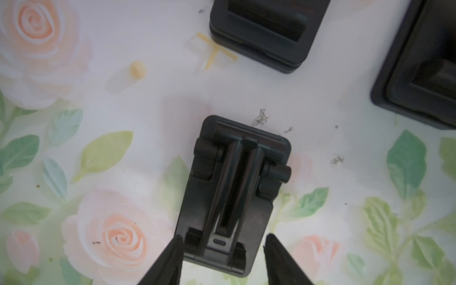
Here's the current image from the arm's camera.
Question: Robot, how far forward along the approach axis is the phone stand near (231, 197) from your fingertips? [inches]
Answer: About 0.8 in.

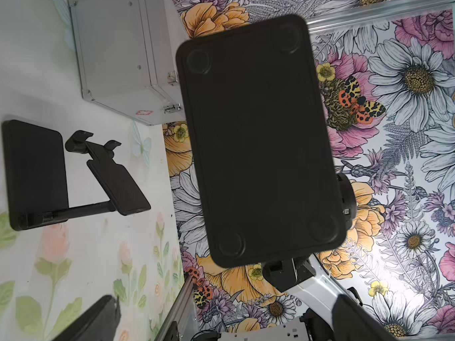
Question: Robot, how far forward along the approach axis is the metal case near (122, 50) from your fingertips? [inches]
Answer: About 13.9 in.

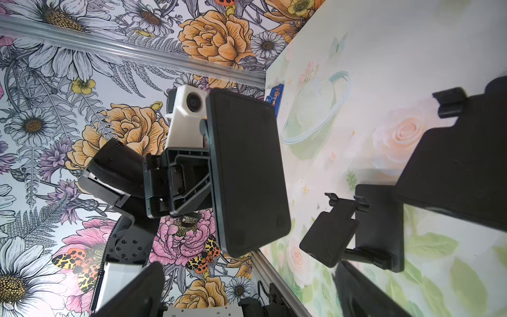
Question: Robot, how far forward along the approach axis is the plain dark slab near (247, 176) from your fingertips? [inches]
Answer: About 2.2 in.

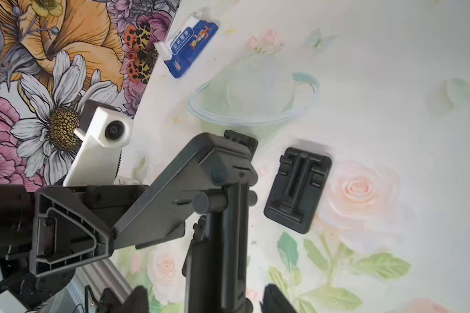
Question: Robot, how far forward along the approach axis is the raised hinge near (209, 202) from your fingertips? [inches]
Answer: About 1.5 in.

